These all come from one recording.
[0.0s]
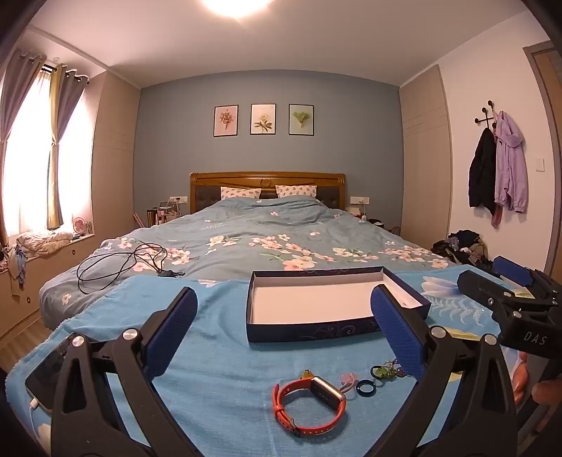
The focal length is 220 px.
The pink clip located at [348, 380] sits 19 cm from the camera.
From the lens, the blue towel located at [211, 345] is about 25 cm away.
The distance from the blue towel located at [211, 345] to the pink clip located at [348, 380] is 18 cm.
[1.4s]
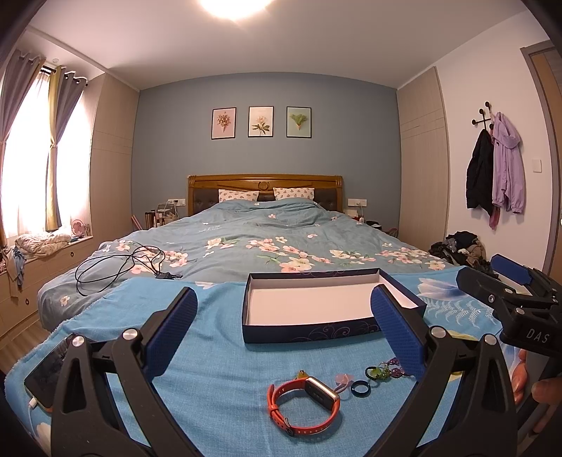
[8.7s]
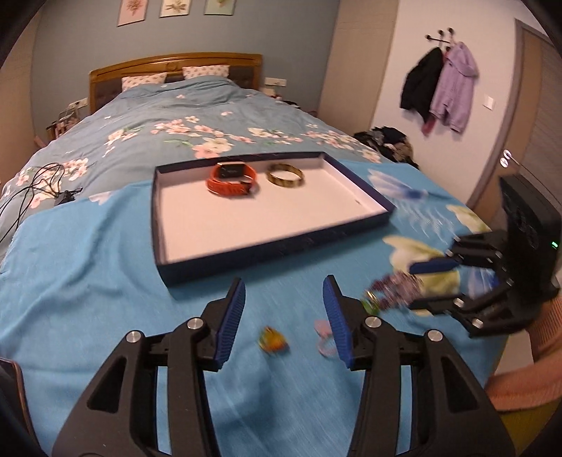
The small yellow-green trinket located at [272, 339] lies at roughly 14 cm from the camera.
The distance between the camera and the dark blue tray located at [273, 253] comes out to 20 cm.
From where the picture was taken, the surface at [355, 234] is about 25 cm away.
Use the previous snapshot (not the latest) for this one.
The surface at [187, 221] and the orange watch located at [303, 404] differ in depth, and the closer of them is the orange watch located at [303, 404].
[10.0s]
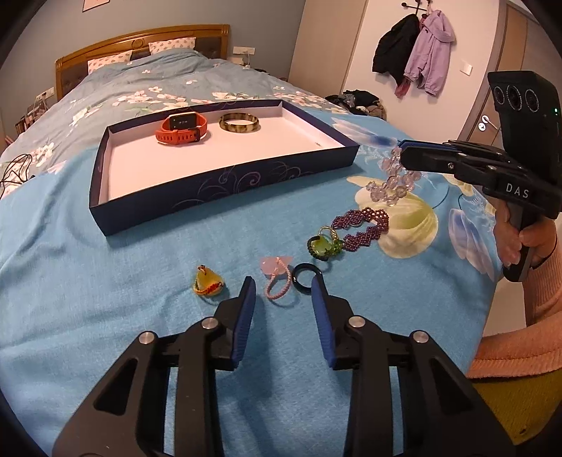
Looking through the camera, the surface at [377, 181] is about 26 cm away.
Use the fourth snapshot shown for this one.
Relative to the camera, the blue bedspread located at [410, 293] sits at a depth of 15 cm.
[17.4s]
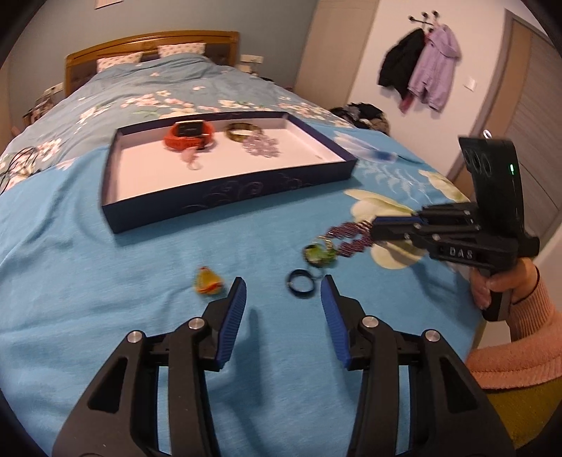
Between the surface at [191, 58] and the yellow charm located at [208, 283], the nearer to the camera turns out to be the yellow charm located at [208, 283].
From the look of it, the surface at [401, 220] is 19 cm from the camera.
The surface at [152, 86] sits 77 cm from the camera.
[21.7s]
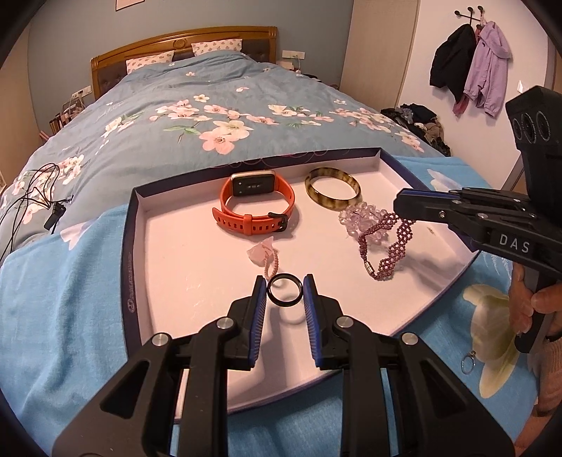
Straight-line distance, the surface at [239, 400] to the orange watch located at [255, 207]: 16 cm.
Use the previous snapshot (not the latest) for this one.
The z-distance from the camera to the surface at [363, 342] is 7 cm.
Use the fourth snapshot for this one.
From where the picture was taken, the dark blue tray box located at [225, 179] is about 17 cm away.
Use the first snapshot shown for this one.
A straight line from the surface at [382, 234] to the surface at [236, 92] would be 227 cm long.
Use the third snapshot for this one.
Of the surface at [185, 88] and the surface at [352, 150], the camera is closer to the surface at [352, 150].
